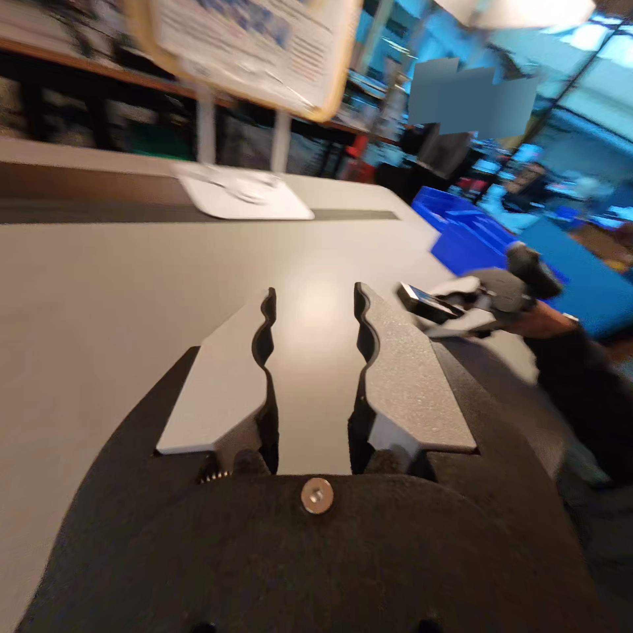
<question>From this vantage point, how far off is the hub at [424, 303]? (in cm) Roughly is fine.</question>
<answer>40 centimetres</answer>
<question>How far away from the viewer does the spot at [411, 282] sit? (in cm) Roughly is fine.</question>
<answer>55 centimetres</answer>
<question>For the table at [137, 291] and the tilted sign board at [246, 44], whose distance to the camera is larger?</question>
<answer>The tilted sign board</answer>
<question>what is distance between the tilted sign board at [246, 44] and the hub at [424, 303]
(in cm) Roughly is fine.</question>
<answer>47 centimetres</answer>
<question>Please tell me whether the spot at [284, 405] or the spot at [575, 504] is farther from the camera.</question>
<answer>The spot at [575, 504]</answer>
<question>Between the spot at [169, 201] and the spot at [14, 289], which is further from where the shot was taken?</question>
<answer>The spot at [169, 201]</answer>
